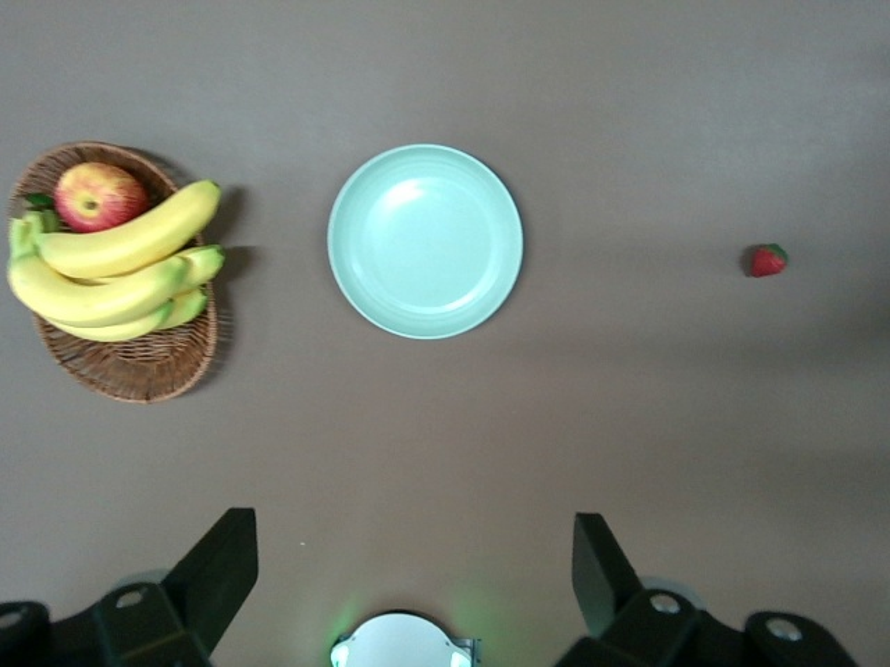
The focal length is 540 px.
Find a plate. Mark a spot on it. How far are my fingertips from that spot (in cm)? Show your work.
Where the fingertips would meet: at (415, 543), depth ≈ 16.4 cm
Plate: at (424, 241), depth ≈ 57.2 cm
Forward = object depth − fingertip depth = 57.2 − 16.4 = 40.8 cm
Right of the fingertips ≈ -1.6 cm
Down from the fingertips ≈ -16.7 cm
Distance = √(forward² + right² + down²) = √(40.8² + (-1.6)² + (-16.7)²) = 44.1 cm
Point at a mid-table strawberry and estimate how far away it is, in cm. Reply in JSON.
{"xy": [765, 260], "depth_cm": 54.0}
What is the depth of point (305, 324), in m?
0.606
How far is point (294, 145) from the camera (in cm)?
55.3
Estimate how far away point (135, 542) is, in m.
0.699
